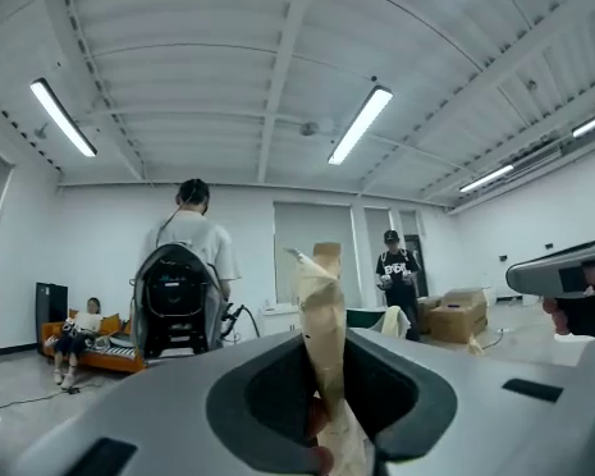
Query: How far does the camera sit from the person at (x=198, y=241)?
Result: 0.84 m
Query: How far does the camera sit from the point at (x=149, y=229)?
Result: 2.52 m
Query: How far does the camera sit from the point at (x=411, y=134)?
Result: 2.08 m
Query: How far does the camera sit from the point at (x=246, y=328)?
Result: 2.56 m
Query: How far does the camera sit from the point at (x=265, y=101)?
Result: 1.69 m
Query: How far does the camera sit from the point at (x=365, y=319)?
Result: 2.33 m
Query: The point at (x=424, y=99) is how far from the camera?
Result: 1.51 m
